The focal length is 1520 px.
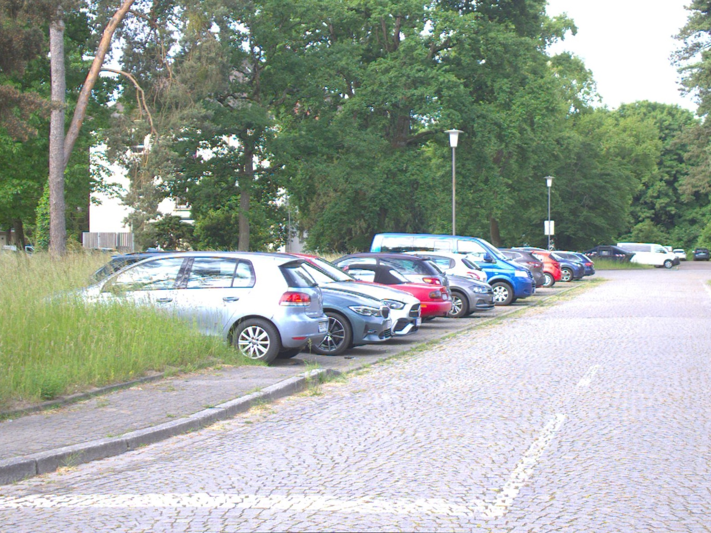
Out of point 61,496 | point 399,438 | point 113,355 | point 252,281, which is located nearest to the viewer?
point 61,496

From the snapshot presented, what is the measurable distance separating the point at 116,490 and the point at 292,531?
2.14 meters

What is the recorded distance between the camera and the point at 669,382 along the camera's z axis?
17763mm

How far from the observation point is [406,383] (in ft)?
58.2

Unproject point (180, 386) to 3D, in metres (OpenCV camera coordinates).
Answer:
(-1.84, 1.25, 15.98)

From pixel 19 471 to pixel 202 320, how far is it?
933cm

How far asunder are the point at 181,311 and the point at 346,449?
808 cm

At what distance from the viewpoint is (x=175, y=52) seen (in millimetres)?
71399

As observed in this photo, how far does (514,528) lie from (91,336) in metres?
8.34

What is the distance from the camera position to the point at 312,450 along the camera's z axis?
12009mm

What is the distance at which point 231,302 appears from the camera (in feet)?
64.5

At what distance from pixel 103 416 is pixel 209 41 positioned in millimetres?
56138

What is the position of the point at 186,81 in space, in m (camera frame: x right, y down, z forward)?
(-7.87, -8.54, 70.73)

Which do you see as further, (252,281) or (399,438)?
(252,281)

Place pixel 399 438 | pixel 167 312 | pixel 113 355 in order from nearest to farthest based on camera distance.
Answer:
pixel 399 438
pixel 113 355
pixel 167 312

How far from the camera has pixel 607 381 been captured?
58.5ft

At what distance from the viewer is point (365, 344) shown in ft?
72.7

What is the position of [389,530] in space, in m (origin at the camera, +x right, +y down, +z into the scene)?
(0.18, 1.45, 8.40)

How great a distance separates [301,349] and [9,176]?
5151 centimetres

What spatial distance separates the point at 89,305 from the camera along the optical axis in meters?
16.1

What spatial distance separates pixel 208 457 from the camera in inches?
460

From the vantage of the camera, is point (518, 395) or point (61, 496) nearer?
point (61, 496)

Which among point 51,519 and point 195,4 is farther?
point 195,4
